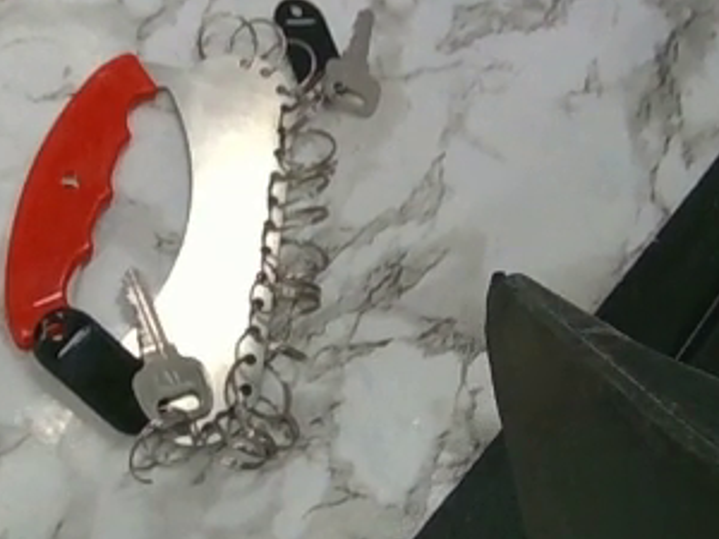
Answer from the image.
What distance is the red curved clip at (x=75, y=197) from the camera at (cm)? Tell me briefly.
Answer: Along the camera's viewing axis, the red curved clip at (x=75, y=197) is 30.9 centimeters out.
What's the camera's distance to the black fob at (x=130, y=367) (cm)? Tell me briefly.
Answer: The camera sees the black fob at (x=130, y=367) at a depth of 28.9 centimeters.
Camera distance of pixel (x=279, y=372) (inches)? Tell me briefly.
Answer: The distance between the lens and pixel (x=279, y=372) is 12.4 inches.
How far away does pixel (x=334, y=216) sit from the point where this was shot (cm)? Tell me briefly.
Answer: Relative to the camera, pixel (x=334, y=216) sits at a depth of 34.5 centimeters.
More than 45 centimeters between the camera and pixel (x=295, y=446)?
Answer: No.
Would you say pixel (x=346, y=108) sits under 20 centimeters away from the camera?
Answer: No.
